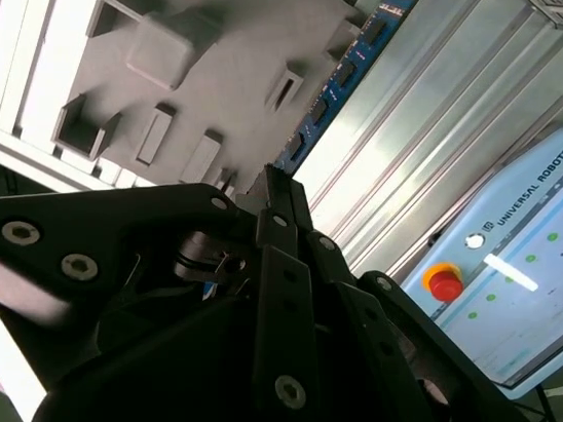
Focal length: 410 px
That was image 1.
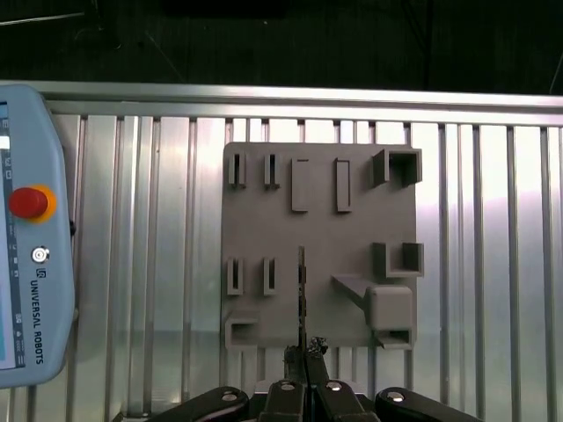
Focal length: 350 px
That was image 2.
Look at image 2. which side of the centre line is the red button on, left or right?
left
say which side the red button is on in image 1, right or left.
right
